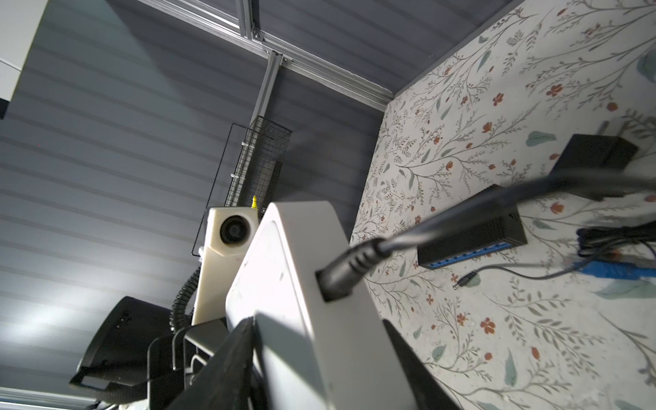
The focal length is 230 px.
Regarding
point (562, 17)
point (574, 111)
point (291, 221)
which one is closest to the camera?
point (291, 221)

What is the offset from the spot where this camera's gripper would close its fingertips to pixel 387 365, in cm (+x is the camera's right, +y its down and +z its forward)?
(2.0, -1.0, -3.5)

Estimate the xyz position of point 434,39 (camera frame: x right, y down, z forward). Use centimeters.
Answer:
(26.3, -33.5, 51.1)

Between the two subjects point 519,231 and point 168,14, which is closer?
point 519,231

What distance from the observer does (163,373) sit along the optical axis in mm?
135

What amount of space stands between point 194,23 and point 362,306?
0.831 meters

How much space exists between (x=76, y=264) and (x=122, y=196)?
19.8 cm

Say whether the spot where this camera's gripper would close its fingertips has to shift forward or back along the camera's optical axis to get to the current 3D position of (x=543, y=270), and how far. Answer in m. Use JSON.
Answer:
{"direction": "forward", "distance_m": 0.136}

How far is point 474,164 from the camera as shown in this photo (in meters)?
0.347

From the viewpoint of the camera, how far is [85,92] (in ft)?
1.940

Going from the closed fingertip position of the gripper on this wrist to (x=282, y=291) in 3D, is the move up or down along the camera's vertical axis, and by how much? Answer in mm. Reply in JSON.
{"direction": "up", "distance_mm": 24}

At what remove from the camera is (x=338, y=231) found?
7.8cm

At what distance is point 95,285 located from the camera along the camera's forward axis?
60.4 centimetres

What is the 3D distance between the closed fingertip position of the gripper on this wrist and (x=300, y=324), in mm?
40

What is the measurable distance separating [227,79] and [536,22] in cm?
66.5

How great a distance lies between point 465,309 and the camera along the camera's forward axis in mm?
297

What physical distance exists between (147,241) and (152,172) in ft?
0.583

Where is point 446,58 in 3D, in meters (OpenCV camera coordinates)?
(0.280, -0.285, 0.494)

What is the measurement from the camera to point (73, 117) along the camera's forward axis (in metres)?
0.586

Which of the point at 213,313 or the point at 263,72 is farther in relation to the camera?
the point at 263,72

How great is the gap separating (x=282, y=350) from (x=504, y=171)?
1.154ft

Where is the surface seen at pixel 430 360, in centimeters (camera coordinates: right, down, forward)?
(16.2, 21.3, 32.5)

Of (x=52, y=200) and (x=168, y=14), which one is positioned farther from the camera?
(x=168, y=14)

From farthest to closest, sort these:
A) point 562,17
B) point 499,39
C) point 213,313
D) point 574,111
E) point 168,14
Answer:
point 168,14, point 499,39, point 562,17, point 574,111, point 213,313

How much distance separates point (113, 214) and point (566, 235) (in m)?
0.870

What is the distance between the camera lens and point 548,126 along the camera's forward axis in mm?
263

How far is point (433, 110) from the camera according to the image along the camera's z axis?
485mm
